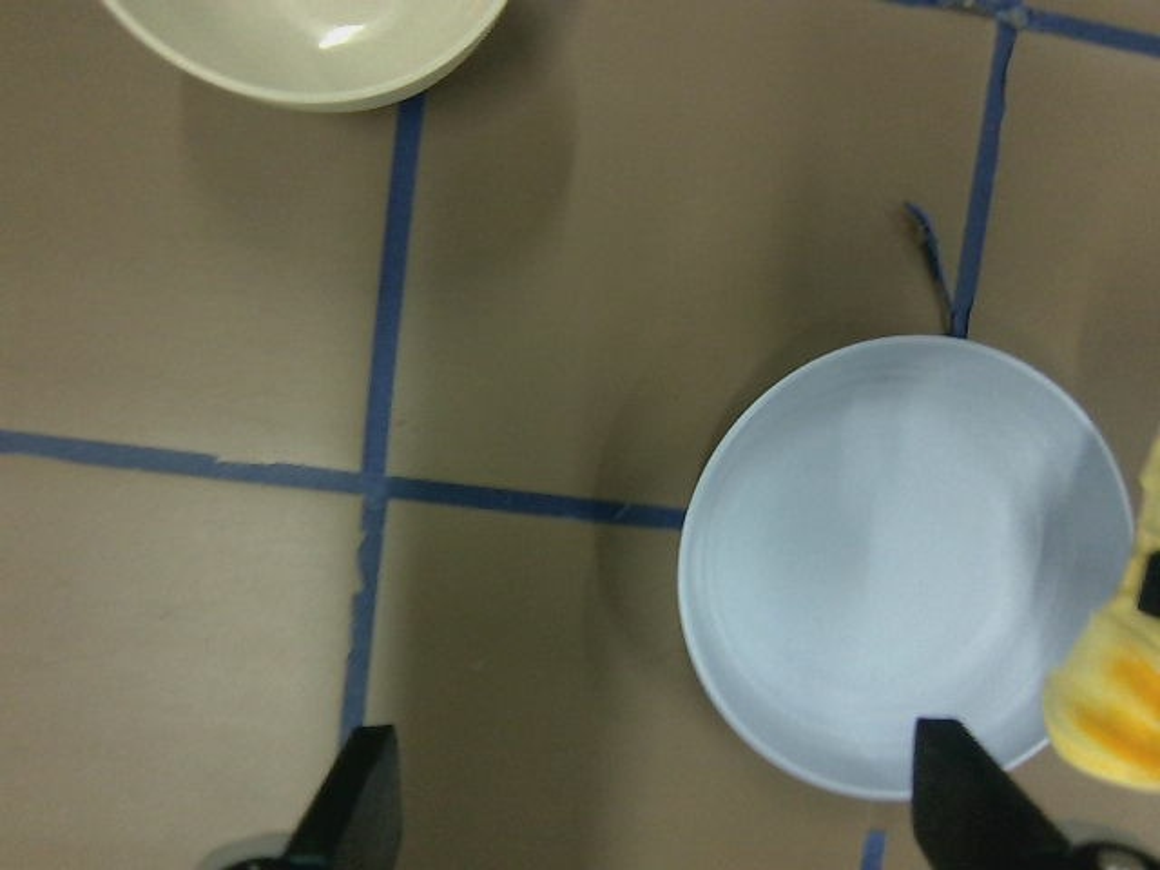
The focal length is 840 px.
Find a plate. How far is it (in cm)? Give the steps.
Position in the image: (905, 564)
Endpoints: (798, 776), (991, 348)
Apparent size = sqrt((991 - 798)**2 + (776 - 348)**2) = 470 px
Physical size ~ 19.5 cm
Depth = focal length * physical size / apparent size = 840 * 19.5 / 470 = 34.9 cm
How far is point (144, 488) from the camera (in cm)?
34.1
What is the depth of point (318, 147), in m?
0.336
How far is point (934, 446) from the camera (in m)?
0.370
